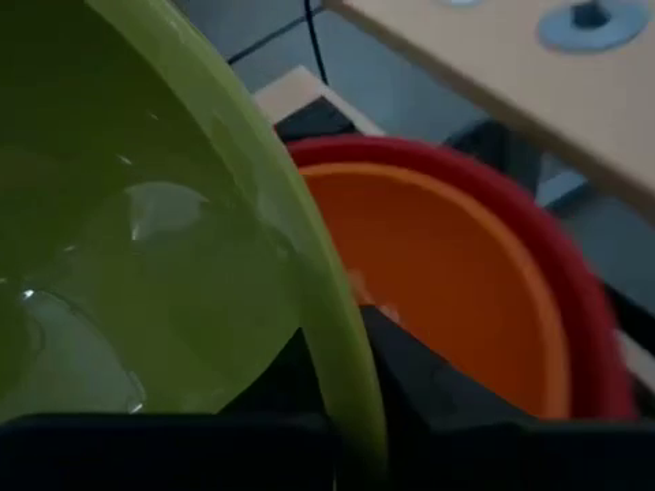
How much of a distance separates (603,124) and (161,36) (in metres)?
0.314

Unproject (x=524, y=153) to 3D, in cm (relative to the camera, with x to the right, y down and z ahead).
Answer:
(15.0, -7.0, 34.5)

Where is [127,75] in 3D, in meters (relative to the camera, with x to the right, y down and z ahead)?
(-0.052, -0.044, 0.111)

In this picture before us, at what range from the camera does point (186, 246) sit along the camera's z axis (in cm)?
14.1

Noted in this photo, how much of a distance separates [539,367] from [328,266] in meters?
0.141

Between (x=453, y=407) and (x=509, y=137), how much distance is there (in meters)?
0.336

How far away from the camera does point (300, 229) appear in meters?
0.062

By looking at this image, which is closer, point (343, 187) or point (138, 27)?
point (138, 27)

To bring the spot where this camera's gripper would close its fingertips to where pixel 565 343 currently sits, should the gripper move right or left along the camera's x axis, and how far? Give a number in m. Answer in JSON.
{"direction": "right", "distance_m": 0.085}

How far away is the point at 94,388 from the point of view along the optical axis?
15.4cm

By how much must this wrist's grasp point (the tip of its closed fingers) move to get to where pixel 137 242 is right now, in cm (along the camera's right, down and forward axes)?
(-6.9, -2.0, 3.7)

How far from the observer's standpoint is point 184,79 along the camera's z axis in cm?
6.3

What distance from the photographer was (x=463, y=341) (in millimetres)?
215

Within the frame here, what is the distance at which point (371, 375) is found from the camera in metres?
0.065

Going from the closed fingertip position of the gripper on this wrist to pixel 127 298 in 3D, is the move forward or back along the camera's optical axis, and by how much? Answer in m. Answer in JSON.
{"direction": "forward", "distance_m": 0.042}

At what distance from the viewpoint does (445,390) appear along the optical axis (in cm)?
6.6

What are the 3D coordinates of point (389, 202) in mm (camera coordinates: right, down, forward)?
(36, -25, 262)

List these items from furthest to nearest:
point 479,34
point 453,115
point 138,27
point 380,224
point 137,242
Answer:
point 453,115 > point 479,34 > point 380,224 > point 137,242 > point 138,27

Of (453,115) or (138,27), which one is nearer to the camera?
(138,27)

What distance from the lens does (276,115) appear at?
0.476 meters

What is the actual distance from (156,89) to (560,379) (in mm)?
165

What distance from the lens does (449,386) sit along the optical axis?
0.067m

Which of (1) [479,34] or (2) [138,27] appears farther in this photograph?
(1) [479,34]

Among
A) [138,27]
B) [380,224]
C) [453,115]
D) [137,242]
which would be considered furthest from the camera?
[453,115]

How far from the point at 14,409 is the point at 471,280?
200 mm

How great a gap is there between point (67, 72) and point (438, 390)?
120 mm

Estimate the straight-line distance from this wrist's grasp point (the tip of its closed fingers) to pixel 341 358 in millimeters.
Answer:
46
